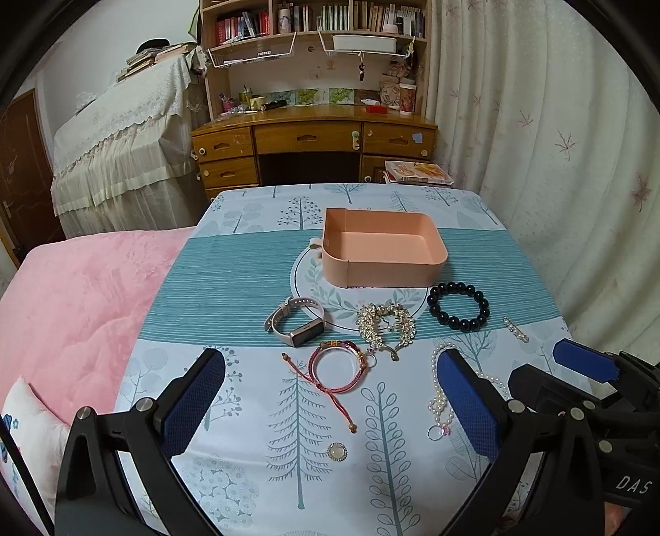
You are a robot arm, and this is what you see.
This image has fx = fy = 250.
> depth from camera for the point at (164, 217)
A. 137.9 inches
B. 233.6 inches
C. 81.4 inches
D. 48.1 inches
D
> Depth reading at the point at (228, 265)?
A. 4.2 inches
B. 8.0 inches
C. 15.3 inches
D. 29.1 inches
C
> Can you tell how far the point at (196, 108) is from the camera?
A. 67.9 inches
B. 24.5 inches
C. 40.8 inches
C
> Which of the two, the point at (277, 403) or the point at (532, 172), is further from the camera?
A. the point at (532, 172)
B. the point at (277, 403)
A
